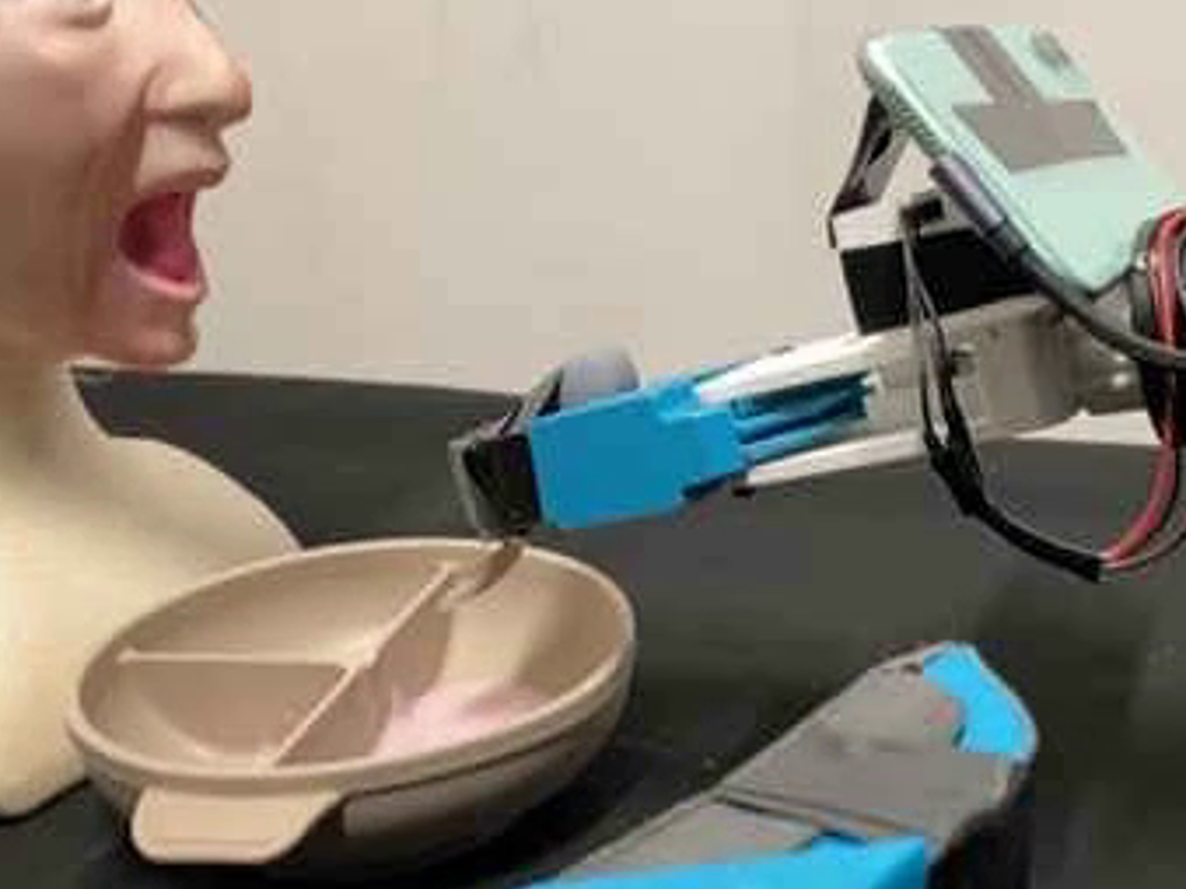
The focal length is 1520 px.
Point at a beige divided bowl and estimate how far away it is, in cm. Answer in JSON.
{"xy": [253, 722], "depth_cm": 48.3}
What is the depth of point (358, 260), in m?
0.838
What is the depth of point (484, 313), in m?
0.820
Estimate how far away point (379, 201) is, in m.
0.819
